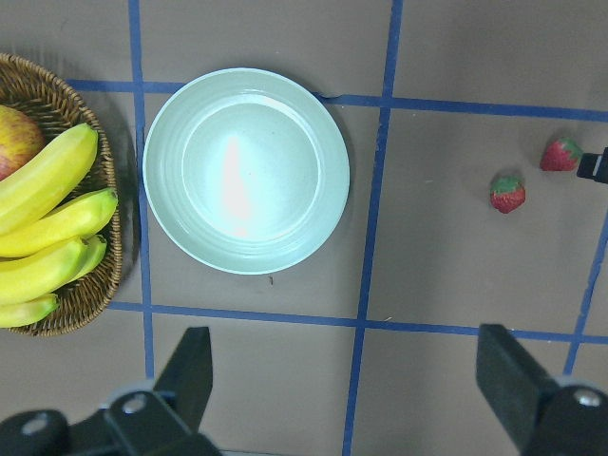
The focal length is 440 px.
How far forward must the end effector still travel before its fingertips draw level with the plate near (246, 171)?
0.294 meters.
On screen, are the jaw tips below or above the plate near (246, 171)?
Below.
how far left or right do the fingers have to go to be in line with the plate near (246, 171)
Left: 0.083 meters.
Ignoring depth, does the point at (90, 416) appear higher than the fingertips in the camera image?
No.
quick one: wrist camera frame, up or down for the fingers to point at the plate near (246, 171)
Up.
